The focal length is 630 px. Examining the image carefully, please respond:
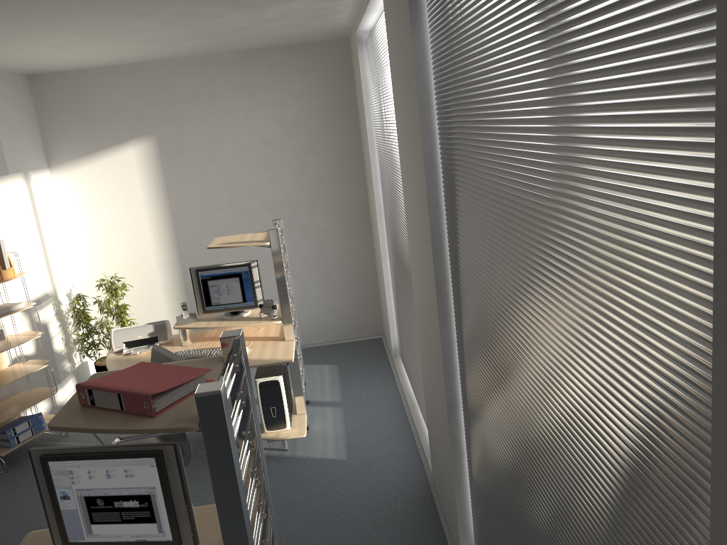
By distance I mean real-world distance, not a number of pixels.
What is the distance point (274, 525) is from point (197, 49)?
14.4ft

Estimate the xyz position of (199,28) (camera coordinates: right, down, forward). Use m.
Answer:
(-1.16, -1.72, 4.43)

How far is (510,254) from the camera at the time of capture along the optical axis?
1.82 m

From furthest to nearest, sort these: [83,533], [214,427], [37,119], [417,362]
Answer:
1. [37,119]
2. [417,362]
3. [83,533]
4. [214,427]

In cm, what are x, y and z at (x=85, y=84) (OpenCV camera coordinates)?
(-259, -175, 586)

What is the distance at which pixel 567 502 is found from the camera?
5.21 ft

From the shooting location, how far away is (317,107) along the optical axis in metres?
6.06

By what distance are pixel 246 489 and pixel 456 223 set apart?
2.52 meters

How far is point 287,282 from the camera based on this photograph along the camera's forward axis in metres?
4.99

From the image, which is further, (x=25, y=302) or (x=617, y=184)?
(x=25, y=302)

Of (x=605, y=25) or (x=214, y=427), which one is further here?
(x=214, y=427)

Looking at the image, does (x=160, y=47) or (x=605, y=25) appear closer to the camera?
(x=605, y=25)

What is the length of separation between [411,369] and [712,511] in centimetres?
414

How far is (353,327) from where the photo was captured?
21.6ft

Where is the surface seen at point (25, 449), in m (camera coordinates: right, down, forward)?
(-2.71, 1.42, 5.04)

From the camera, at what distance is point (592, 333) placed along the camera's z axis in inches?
50.6

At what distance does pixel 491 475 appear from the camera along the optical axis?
247 centimetres

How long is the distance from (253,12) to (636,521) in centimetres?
383

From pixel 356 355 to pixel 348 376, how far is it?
0.51m

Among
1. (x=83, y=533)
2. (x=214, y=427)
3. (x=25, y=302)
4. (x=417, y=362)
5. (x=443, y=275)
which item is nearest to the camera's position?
(x=214, y=427)

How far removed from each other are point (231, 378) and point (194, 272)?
9.21 feet

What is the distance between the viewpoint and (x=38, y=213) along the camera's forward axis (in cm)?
567

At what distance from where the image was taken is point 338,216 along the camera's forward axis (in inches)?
249
